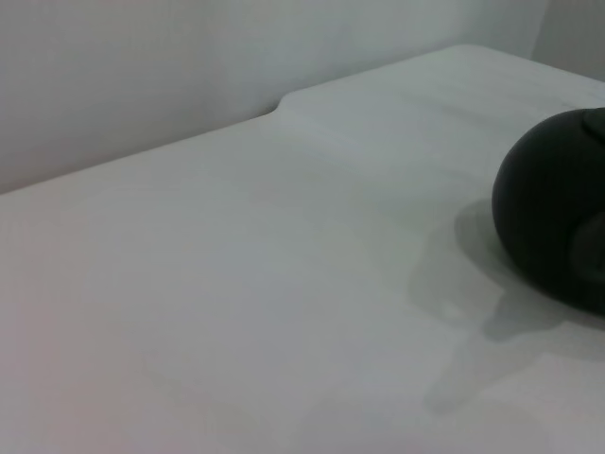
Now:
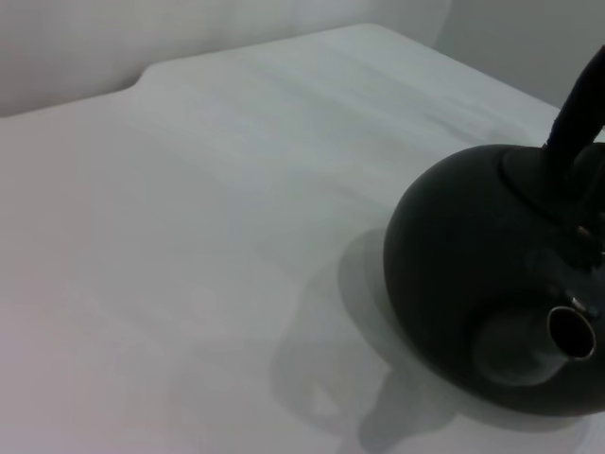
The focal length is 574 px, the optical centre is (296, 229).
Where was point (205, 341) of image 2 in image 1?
[356, 272]
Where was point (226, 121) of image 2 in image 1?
[350, 129]
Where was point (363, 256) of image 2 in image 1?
[475, 218]
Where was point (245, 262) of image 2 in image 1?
[378, 223]
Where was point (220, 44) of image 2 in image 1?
[338, 73]
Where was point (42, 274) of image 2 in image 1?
[236, 232]
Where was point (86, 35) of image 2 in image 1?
[240, 74]
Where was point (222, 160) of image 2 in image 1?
[351, 156]
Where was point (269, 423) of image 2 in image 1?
[411, 321]
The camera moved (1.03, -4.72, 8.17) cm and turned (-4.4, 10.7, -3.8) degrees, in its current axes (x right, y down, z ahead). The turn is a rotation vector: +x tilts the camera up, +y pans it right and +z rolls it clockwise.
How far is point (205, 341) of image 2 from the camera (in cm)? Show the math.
Match in image 1: (356, 272)
Lens distortion: small
Corrected for the turn = (356, 272) rotated by (4.4, -10.7, 3.8) degrees = (247, 228)
Parallax in y = 228 - 341 = -113 px
Pixels from centre = 228 - 229 = -1 px
Depth = (focal length × move down - pixels from centre × move ahead) / parallax = (574 × (-4.72) - (-1) × 8.17) / (-113) = (-2709.28 - (-8.17)) / (-113) = -2701.11 / (-113) = 23.9 cm
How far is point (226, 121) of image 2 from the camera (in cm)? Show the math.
Match in image 1: (350, 129)
Lens distortion: small
Corrected for the turn = (350, 129) rotated by (4.4, -10.7, 3.8) degrees = (251, 83)
Parallax in y = 83 - 121 = -38 px
Pixels from centre = 83 - 229 = -146 px
Depth = (focal length × move down - pixels from centre × move ahead) / parallax = (574 × (-4.72) - (-146) × 8.17) / (-38) = (-2709.28 - (-1192.82)) / (-38) = -1516.46 / (-38) = 39.9 cm
